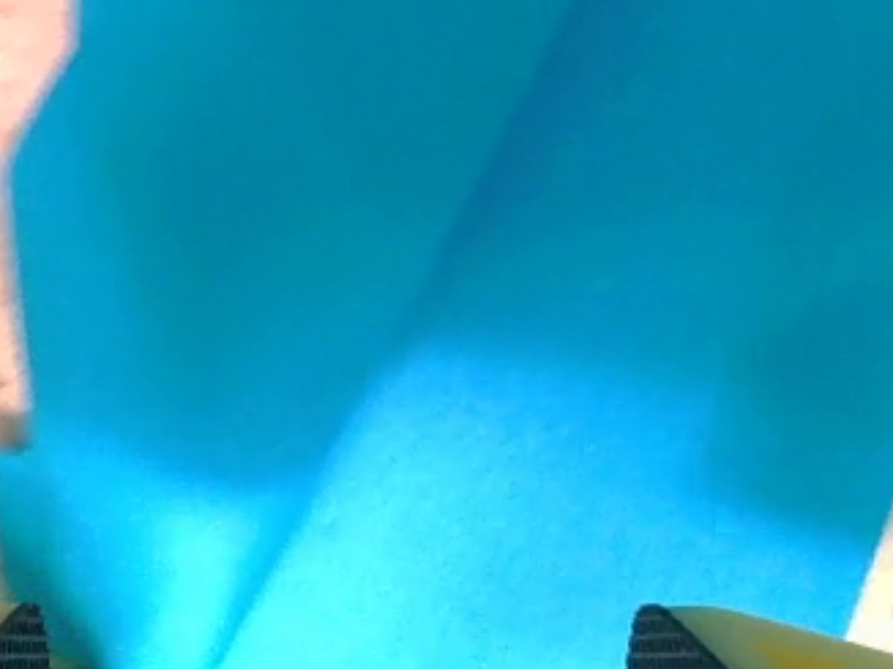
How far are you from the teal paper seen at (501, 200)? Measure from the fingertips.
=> I estimate 0.05 metres.
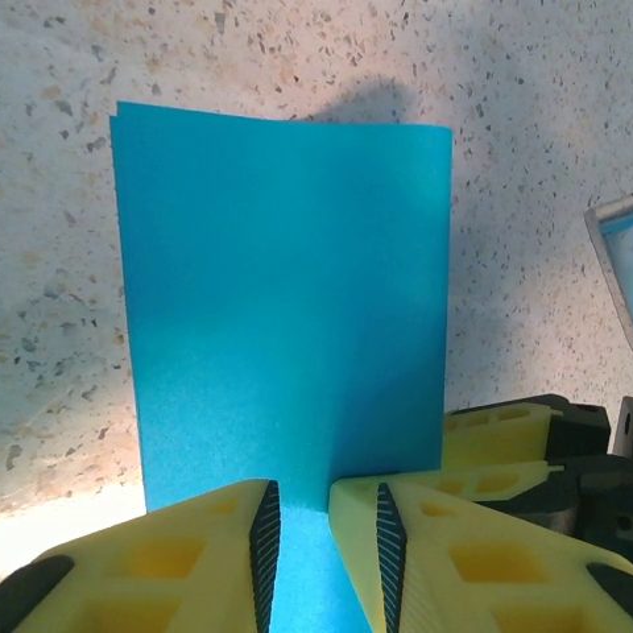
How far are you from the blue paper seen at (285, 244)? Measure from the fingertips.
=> I estimate 0.07 metres.
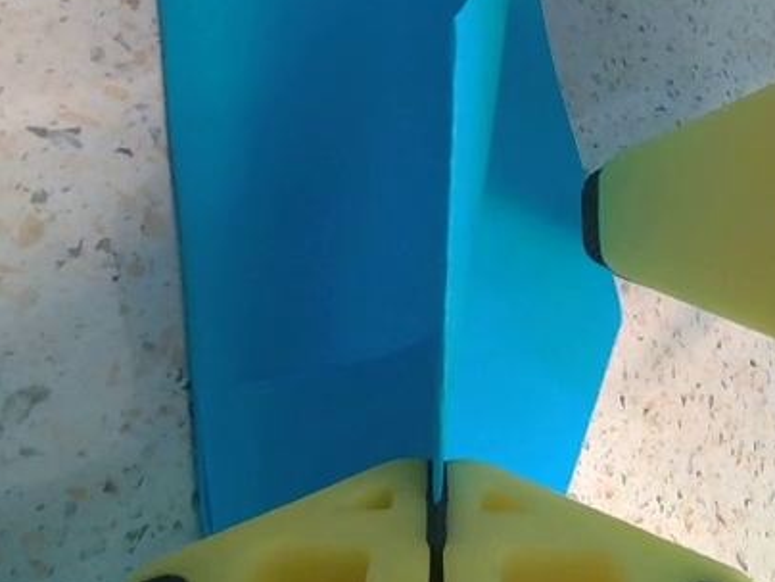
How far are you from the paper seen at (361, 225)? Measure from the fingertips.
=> I estimate 0.05 metres.
